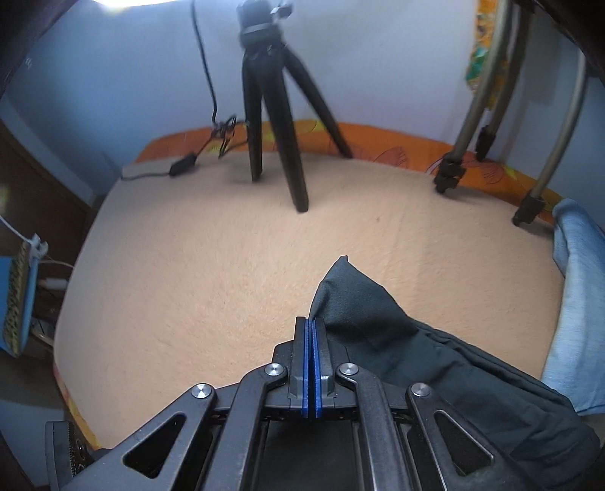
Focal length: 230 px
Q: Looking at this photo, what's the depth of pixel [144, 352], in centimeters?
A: 21.3 centimeters
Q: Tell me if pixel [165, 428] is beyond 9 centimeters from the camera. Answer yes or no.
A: no
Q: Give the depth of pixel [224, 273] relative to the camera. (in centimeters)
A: 23.1 centimeters
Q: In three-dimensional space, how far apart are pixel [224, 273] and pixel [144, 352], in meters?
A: 0.143 meters
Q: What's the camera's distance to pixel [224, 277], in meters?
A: 0.229 meters
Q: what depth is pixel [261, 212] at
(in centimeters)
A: 25.0 centimeters
